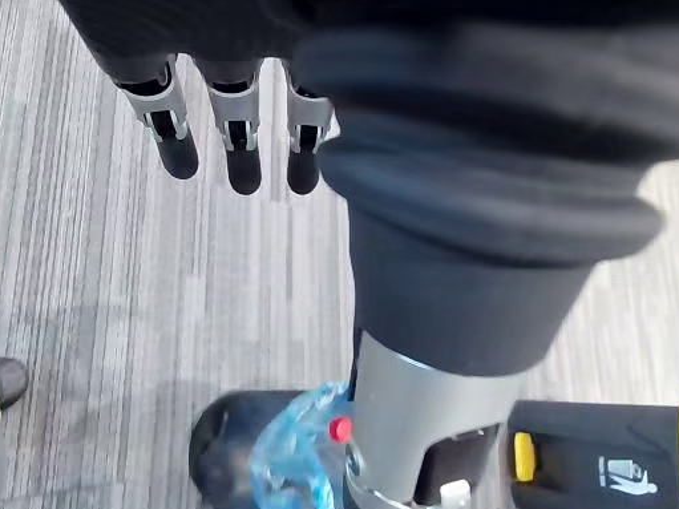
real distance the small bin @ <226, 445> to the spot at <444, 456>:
0.524 m
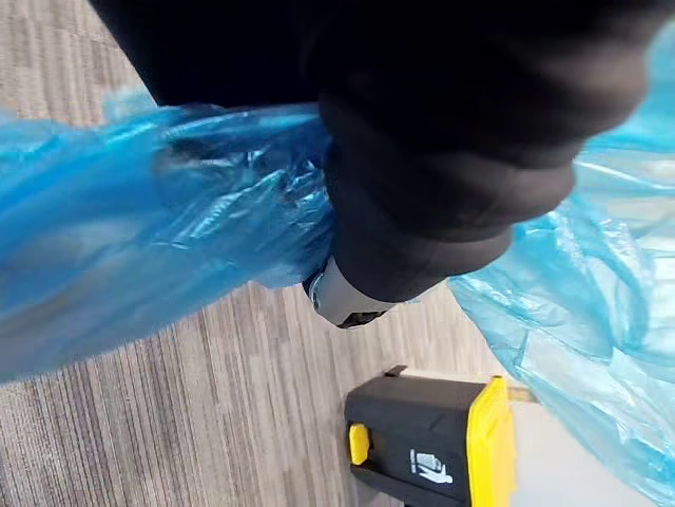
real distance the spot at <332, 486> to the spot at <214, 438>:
0.417 m
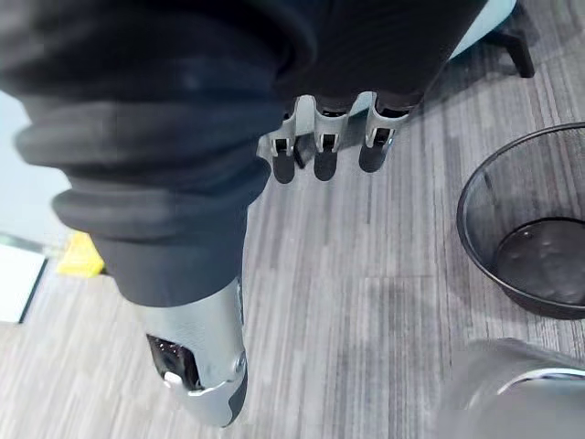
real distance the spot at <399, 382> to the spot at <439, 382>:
0.072 m
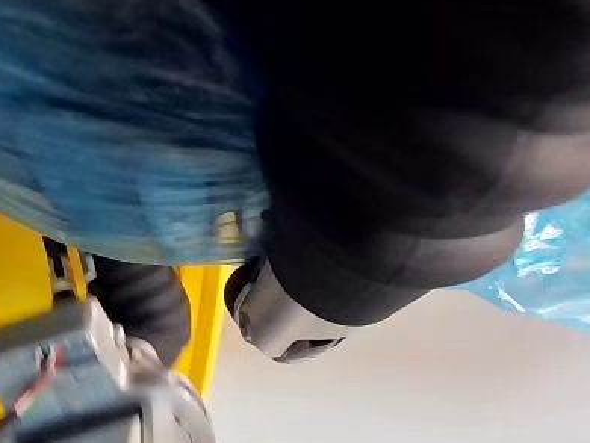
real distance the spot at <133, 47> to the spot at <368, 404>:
0.298 m
